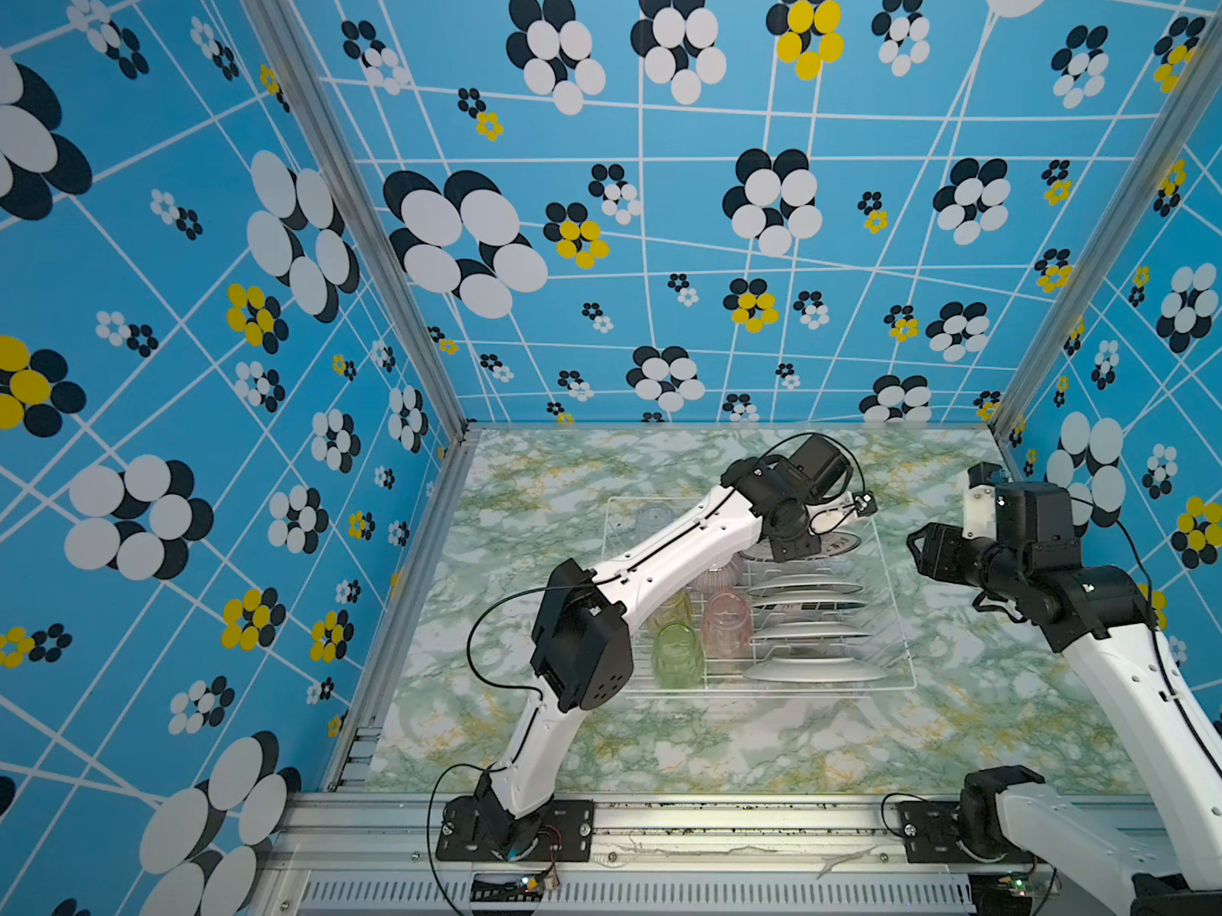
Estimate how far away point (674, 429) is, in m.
1.24
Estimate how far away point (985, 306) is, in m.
1.04
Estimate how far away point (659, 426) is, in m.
1.26
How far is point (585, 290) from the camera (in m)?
1.02
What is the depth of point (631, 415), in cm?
125.2
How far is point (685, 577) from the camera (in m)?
0.56
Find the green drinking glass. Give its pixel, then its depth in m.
(675, 667), 0.795 m
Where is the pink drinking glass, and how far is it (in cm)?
(720, 628), 82.2 cm
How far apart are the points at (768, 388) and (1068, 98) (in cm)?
64.9
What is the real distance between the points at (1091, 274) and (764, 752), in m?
0.94
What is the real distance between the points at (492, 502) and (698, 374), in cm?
48.4
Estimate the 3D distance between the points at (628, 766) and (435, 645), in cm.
37.3
